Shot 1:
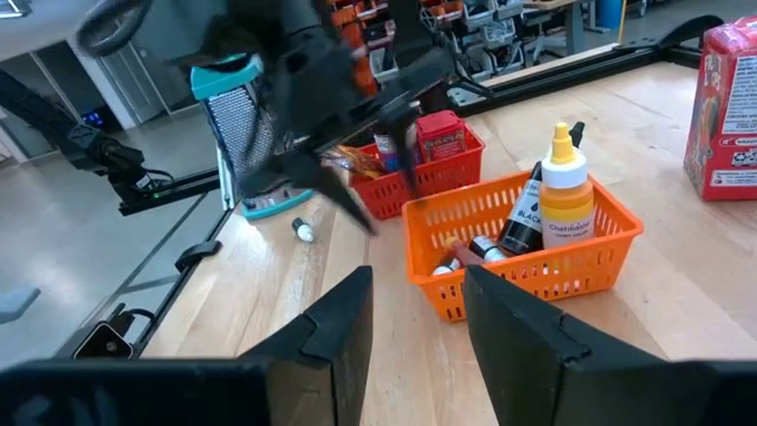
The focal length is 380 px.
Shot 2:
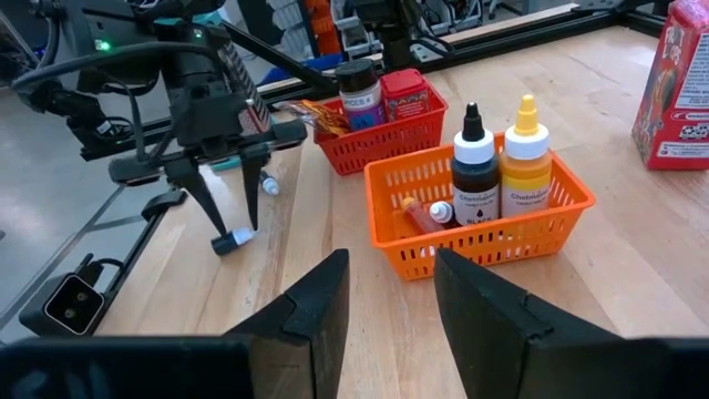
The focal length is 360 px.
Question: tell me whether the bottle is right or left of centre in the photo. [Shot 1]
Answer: right

